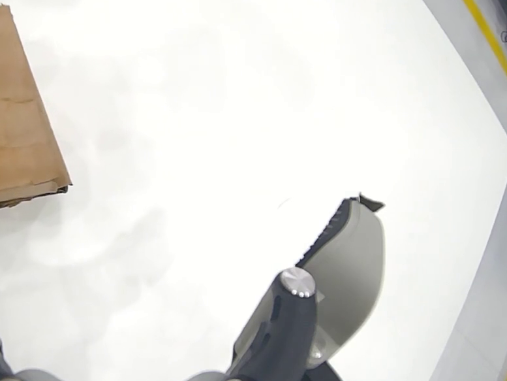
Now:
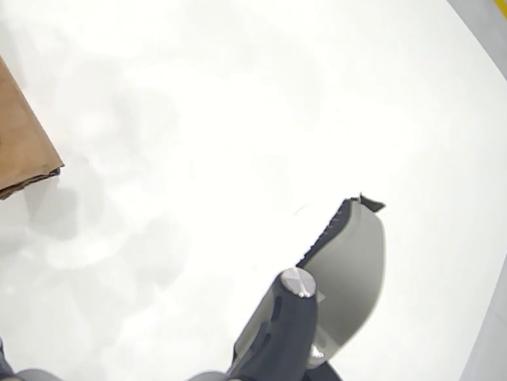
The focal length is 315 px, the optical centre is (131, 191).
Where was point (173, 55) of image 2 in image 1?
[176, 41]
